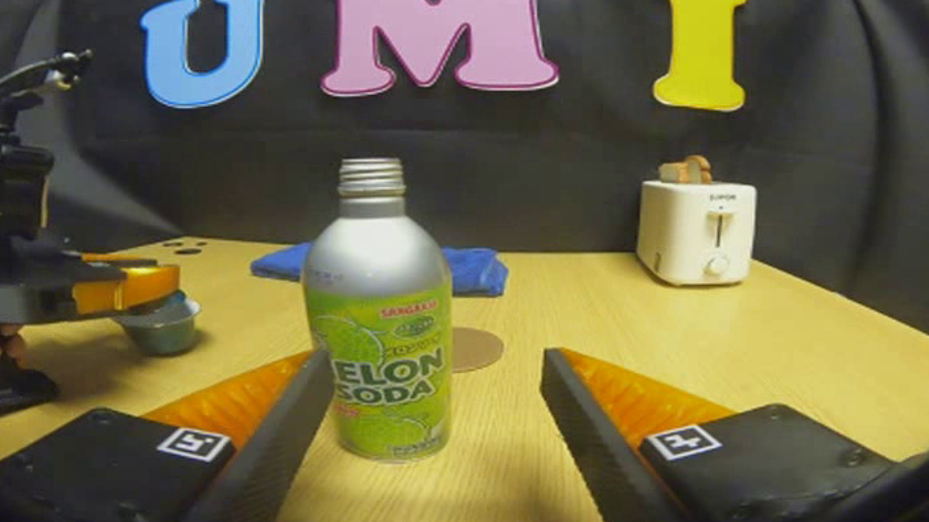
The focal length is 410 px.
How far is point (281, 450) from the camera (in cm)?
9.0
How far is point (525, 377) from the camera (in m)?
0.290
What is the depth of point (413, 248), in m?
0.181
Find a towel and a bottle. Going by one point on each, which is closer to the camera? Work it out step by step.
Towel: pixel (478, 270), depth: about 51.4 cm
Bottle: pixel (378, 270), depth: about 17.1 cm
Comparison: 17.1 < 51.4
Closer to the camera: bottle
